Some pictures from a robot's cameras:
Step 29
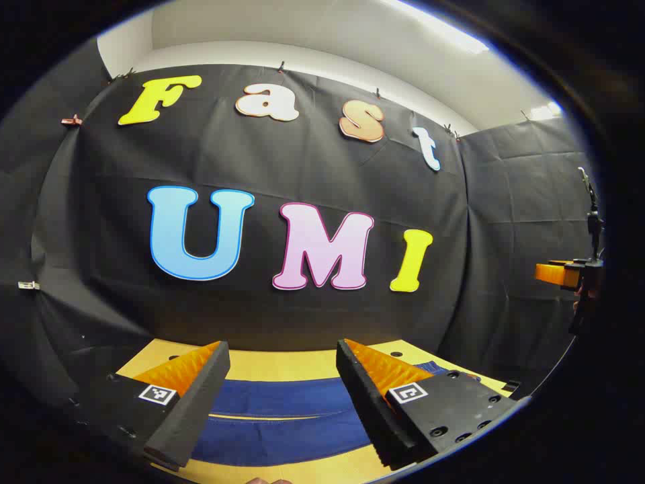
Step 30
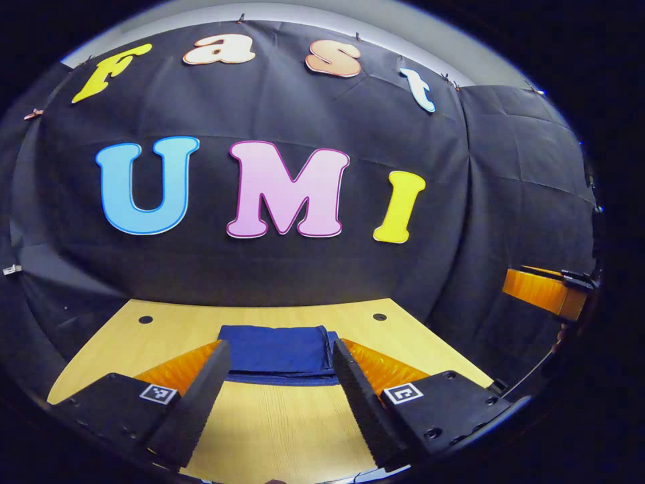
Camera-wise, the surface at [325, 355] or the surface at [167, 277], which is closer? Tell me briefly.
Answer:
the surface at [325, 355]
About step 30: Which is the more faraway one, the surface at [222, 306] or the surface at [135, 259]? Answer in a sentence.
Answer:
The farther one is the surface at [222, 306].
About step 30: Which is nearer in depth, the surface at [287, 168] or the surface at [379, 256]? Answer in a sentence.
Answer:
The nearer one is the surface at [287, 168].
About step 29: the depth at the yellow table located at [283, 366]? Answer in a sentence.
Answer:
Its depth is about 63.6 cm.
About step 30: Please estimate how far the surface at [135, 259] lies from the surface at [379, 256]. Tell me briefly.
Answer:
About 72.6 cm, straight-line.
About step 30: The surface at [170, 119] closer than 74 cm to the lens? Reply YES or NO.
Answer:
YES
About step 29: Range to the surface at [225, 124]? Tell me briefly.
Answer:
About 55.5 cm.
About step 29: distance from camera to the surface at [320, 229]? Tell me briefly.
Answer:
Looks like 69.8 cm.
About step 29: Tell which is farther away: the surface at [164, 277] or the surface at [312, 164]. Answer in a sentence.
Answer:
That would be the surface at [312, 164].
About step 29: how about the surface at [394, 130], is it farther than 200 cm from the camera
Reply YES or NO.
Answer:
NO
